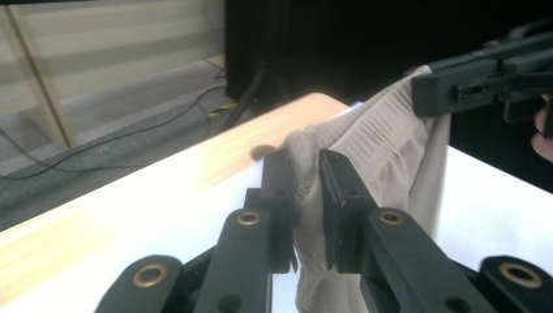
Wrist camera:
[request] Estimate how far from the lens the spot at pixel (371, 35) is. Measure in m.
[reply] It's roughly 1.030 m from the lens.
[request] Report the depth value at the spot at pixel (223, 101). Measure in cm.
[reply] It's roughly 180.7 cm from the lens.
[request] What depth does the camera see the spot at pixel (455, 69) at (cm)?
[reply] Estimated at 14.7 cm.
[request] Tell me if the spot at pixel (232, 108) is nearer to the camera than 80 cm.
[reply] no
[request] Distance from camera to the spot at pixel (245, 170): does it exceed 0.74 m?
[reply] no
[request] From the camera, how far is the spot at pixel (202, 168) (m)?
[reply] 0.402 m, roughly.
